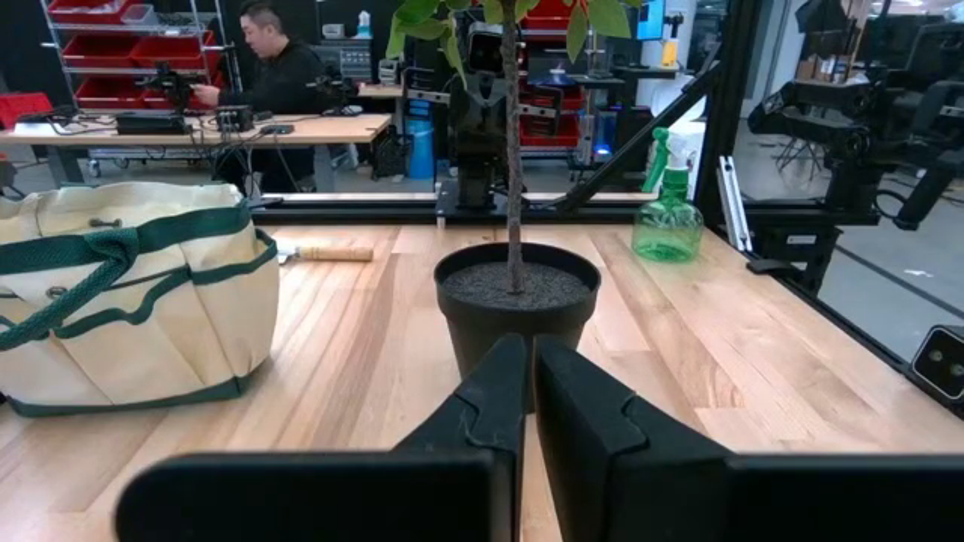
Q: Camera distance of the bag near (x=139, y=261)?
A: 31.5 centimetres.
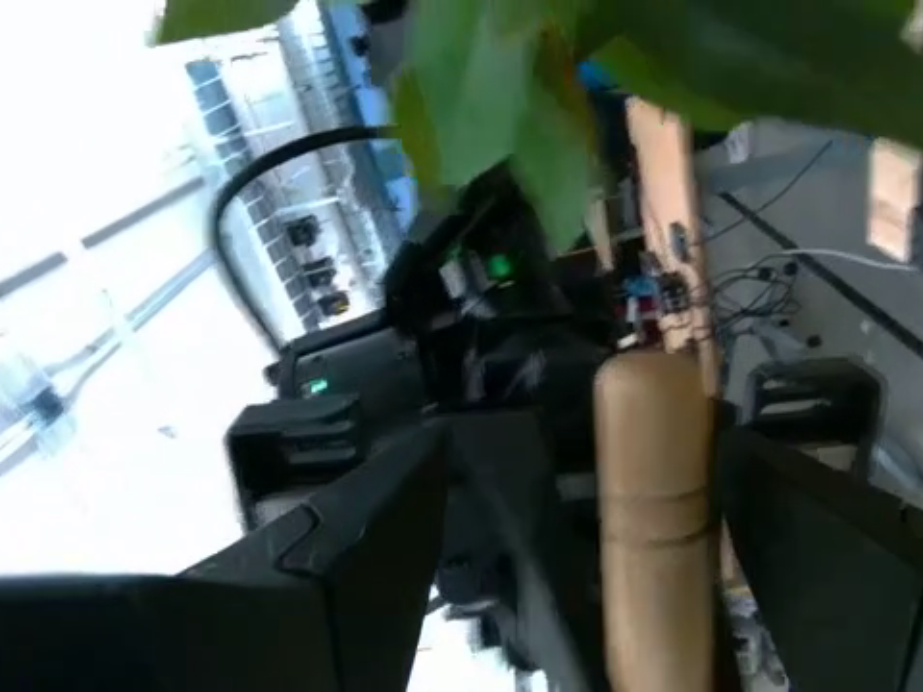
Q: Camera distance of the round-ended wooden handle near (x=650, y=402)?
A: 9.2 centimetres.
